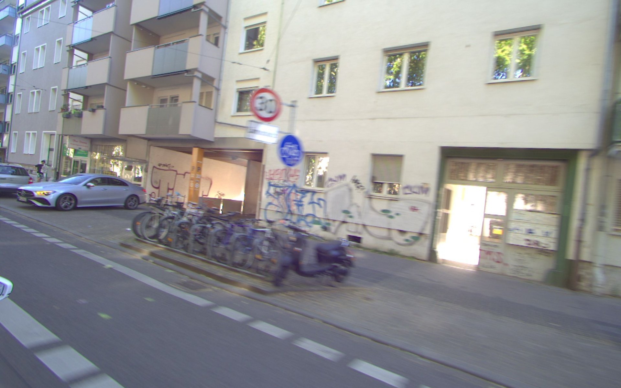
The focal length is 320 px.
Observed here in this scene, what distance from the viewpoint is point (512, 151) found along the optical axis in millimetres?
8808

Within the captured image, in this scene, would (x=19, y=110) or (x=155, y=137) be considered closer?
(x=155, y=137)

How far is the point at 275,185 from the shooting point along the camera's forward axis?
12.8 metres

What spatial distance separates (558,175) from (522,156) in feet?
3.34

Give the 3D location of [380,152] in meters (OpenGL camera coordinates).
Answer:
(2.28, 1.61, -10.61)

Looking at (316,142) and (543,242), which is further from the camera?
(316,142)

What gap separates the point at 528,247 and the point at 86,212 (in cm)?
1507

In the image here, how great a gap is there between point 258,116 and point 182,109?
10.1 metres

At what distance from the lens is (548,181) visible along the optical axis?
28.7 ft

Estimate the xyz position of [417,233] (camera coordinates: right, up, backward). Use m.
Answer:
(3.27, -0.92, -9.94)

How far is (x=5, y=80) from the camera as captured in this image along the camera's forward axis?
3184 centimetres

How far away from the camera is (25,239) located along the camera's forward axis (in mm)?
7023

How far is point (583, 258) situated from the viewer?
7.92 m

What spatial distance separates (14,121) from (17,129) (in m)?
1.26

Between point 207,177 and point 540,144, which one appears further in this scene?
point 207,177

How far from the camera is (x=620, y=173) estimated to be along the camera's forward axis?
7680mm

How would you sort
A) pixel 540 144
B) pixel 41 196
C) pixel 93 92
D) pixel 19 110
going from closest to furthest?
pixel 540 144 < pixel 41 196 < pixel 93 92 < pixel 19 110

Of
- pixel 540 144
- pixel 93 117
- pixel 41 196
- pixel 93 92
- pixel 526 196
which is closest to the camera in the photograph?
pixel 540 144

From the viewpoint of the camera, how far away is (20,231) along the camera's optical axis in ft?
25.7

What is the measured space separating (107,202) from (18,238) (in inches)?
257

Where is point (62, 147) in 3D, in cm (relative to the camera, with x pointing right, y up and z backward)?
(-1842, 394, -2360)

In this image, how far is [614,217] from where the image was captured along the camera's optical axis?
25.2 ft

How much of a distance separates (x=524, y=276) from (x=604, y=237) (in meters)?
2.01
